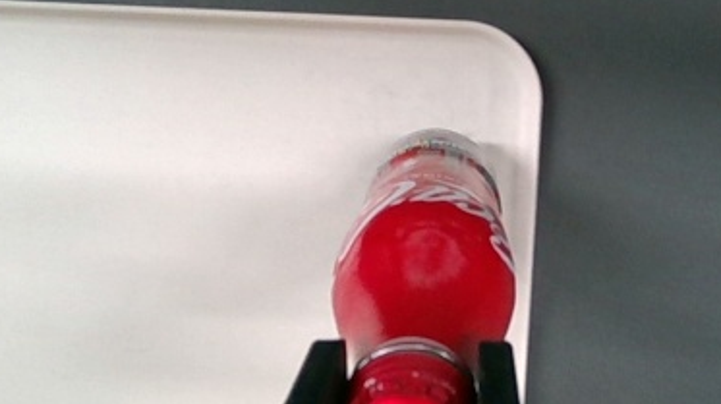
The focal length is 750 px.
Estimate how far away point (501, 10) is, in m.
0.34
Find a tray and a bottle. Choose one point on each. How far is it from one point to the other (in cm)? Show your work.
Tray: pixel (87, 205), depth ~ 34.5 cm
Bottle: pixel (424, 290), depth ~ 17.3 cm
Offset in the image plane ~ 16.2 cm
Depth offset = 34.5 - 17.3 = 17.2 cm
Total distance = sqrt(offset in the image plane**2 + depth offset**2) = sqrt(16.2**2 + 17.2**2) = 23.6 cm
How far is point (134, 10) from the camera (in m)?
0.34
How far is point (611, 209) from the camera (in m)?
0.34
